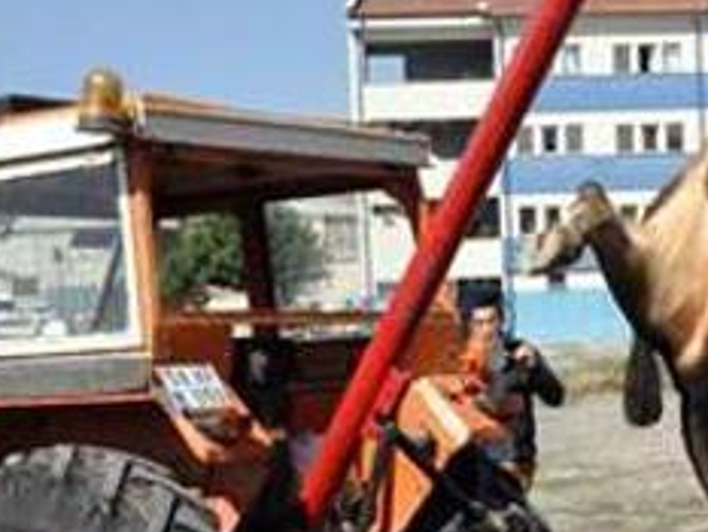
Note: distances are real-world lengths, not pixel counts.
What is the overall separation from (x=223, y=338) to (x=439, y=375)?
0.89m

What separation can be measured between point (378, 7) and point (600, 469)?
53810 millimetres

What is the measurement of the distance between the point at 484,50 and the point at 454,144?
479 cm

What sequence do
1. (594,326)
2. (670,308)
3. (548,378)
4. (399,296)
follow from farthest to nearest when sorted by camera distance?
(594,326) > (548,378) > (399,296) > (670,308)

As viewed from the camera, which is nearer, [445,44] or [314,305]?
[314,305]

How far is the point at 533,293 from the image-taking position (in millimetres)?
65605

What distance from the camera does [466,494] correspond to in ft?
20.9

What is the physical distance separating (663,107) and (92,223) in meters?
64.6

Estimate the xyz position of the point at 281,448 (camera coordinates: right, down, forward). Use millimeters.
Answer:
(-231, 589, 6342)

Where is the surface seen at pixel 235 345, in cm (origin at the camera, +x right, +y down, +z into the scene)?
(-40, 27, 674)

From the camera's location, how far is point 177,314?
6.22 m

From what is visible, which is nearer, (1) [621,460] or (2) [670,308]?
(2) [670,308]

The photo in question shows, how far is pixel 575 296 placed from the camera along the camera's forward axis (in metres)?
64.9

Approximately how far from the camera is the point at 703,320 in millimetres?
3674

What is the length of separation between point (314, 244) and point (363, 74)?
210ft

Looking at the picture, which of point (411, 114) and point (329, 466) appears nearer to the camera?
point (329, 466)

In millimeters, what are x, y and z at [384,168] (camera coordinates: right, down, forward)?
(111, -348, 6980)

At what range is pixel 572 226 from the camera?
3.60 metres

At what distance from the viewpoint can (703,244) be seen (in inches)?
144

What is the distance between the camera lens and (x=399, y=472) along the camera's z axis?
6.30 m

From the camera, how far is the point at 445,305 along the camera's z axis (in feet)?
23.3

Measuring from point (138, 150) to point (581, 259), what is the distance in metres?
2.50

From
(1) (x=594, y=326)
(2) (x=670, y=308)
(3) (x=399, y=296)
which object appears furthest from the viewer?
(1) (x=594, y=326)
